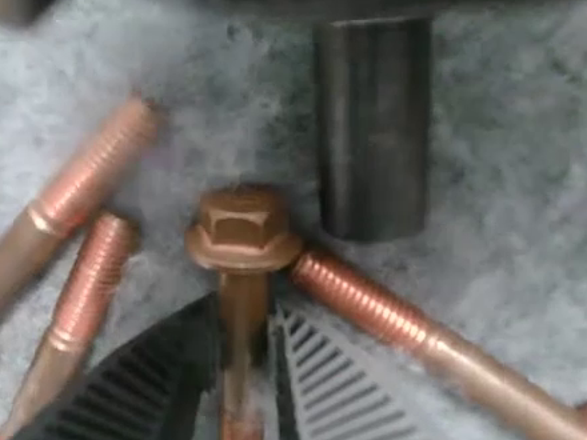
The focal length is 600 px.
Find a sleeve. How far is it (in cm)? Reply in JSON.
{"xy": [371, 132], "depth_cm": 9.0}
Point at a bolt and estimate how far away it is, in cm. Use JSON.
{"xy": [242, 243], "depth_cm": 9.8}
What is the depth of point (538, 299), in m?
0.109
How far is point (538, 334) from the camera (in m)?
0.112
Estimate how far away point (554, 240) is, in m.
0.104
